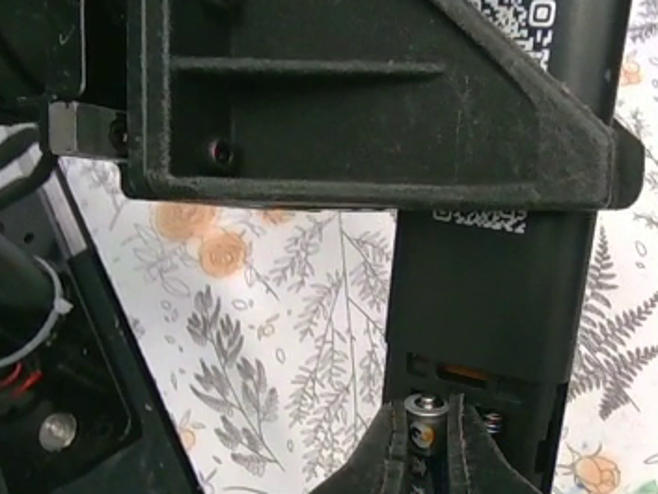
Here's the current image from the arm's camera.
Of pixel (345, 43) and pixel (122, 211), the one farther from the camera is pixel (122, 211).
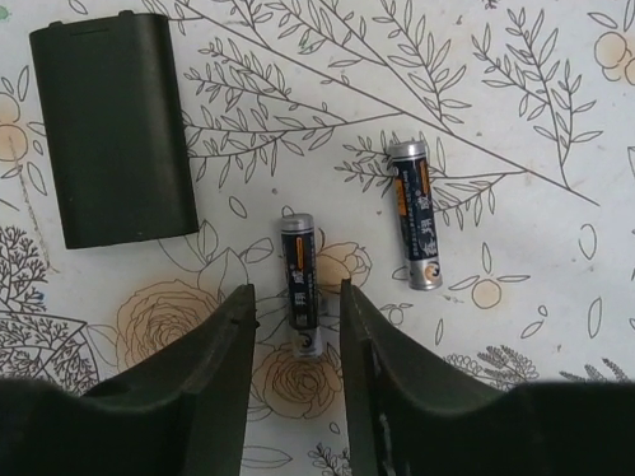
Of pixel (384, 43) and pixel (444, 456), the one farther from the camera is pixel (384, 43).
